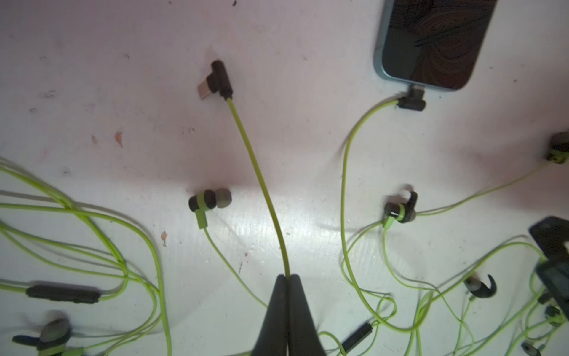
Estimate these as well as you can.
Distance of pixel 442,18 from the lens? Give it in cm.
Maybe 12.3 centimetres.
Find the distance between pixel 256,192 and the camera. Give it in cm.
Around 13.6 centimetres.
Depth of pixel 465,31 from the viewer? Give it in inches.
Looks like 5.0 inches.
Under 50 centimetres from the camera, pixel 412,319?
yes
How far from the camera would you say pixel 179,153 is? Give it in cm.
It's 12.1 centimetres away.
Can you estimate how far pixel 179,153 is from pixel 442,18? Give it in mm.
Approximately 180 millimetres.
